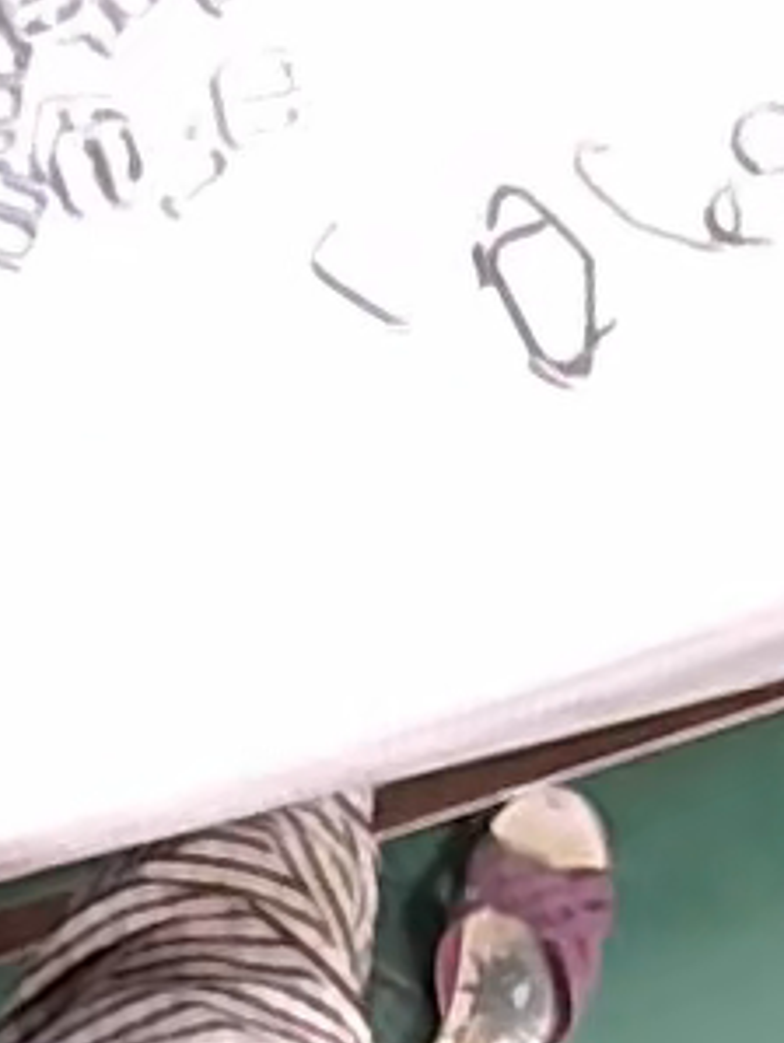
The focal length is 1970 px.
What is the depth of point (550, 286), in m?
0.36
